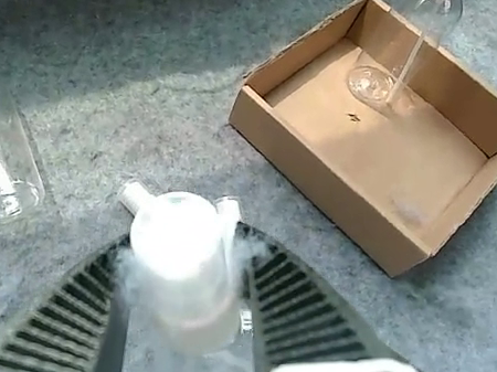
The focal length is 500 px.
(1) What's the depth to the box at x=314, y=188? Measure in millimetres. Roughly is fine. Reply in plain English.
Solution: About 325 mm.
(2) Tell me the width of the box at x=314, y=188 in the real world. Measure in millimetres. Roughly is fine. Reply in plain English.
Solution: roughly 159 mm
